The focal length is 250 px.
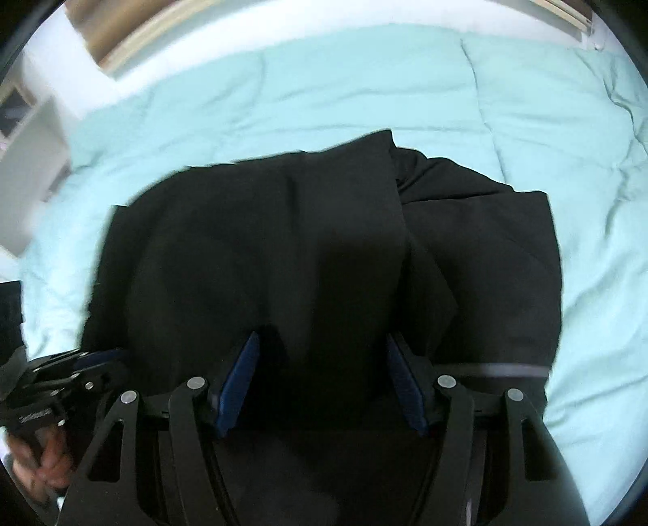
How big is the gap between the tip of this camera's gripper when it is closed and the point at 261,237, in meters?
0.068

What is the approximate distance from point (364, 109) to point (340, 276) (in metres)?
0.278

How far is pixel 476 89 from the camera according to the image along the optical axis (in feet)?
0.795

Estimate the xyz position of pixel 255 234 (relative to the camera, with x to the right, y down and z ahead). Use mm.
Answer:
(-40, -21, 144)

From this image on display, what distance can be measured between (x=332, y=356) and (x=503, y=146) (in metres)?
0.318

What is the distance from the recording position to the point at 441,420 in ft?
0.205

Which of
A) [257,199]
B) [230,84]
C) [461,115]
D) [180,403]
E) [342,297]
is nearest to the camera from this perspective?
[180,403]

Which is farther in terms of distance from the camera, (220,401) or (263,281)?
(263,281)

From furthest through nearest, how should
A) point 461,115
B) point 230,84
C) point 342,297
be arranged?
point 230,84 → point 461,115 → point 342,297

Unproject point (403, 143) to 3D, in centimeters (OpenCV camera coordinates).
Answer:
(9.3, -14.8, 25.6)

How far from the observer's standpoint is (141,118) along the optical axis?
0.431m

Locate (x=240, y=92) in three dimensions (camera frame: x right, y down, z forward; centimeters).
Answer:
(-15.1, -32.4, 35.4)

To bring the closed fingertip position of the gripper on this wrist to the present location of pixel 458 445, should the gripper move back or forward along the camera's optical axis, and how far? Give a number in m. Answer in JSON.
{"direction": "back", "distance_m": 0.081}

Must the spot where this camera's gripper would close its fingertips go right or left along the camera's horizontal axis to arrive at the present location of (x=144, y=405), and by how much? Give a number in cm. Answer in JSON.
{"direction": "left", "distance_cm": 6.4}

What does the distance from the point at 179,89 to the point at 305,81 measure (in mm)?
356

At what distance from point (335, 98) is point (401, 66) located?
0.128 meters

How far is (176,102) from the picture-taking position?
40.3 centimetres

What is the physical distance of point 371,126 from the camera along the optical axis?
10.92 inches

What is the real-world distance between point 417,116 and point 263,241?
10.69 inches

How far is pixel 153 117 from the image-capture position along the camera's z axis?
1.389 feet

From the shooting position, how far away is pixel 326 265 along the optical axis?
0.423ft

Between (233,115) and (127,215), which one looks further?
(233,115)

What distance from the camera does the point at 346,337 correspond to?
0.118m

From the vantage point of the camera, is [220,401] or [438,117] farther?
[438,117]

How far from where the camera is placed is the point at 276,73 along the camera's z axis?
34.3cm

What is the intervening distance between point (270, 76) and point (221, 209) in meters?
0.363

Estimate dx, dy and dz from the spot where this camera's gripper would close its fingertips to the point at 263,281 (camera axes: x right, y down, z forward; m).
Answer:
(-0.034, -0.030, 0.007)
